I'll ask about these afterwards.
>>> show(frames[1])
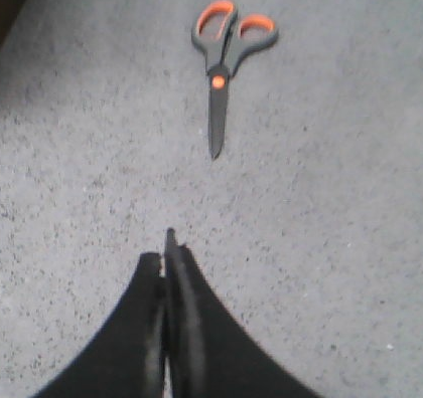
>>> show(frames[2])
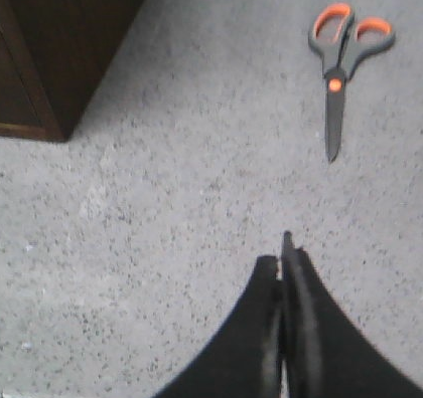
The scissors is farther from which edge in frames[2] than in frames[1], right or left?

left

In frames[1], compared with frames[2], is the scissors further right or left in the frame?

left

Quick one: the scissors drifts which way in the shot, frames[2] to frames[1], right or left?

left

